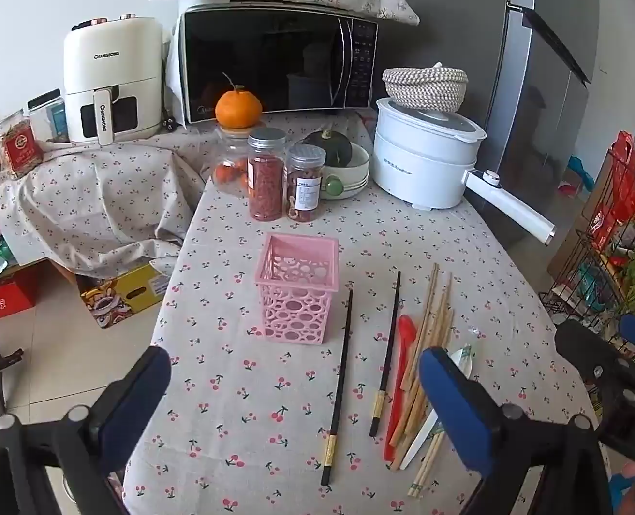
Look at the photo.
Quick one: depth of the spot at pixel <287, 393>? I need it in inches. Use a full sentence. The spot at pixel <287, 393> sits 11.0 inches from the camera.
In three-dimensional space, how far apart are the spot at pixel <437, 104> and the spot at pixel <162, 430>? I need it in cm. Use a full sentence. The Euclidean distance from the spot at pixel <437, 104> to the spot at pixel <162, 430> measures 63.7 centimetres.
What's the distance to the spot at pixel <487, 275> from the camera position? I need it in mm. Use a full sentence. The spot at pixel <487, 275> lies at roughly 450 millimetres from the camera.
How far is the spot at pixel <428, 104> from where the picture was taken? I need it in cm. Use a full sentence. Along the camera's viewing axis, the spot at pixel <428, 104> is 47.2 centimetres out.
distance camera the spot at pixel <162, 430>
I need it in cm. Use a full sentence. Relative to the camera, the spot at pixel <162, 430> sits at a depth of 22.5 centimetres.
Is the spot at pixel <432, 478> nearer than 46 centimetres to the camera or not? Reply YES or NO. YES.
